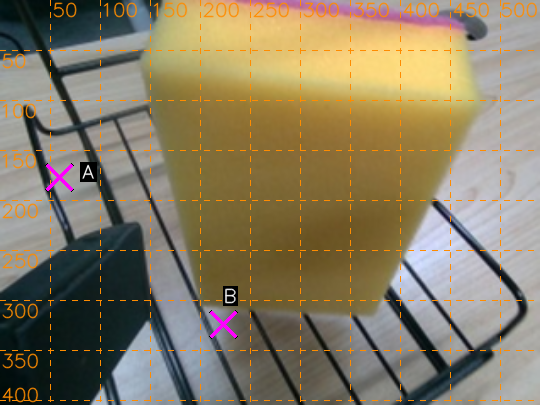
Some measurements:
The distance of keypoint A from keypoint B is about 13.2 centimeters.
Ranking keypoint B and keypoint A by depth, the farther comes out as keypoint A.
